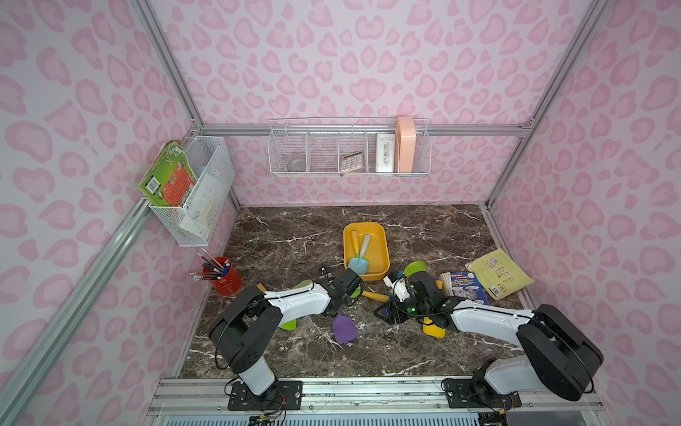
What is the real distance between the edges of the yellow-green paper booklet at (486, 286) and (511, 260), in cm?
16.1
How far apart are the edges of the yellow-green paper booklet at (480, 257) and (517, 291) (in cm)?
16.8
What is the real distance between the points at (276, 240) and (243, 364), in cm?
69.0
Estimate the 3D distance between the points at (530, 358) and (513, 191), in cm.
85.0
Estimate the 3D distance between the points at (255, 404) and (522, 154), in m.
1.229
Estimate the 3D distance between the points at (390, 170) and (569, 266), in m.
0.657
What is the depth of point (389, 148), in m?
0.938
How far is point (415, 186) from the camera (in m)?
1.204
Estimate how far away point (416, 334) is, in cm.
86.1
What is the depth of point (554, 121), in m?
0.892
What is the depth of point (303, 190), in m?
1.216
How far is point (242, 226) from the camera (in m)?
1.166
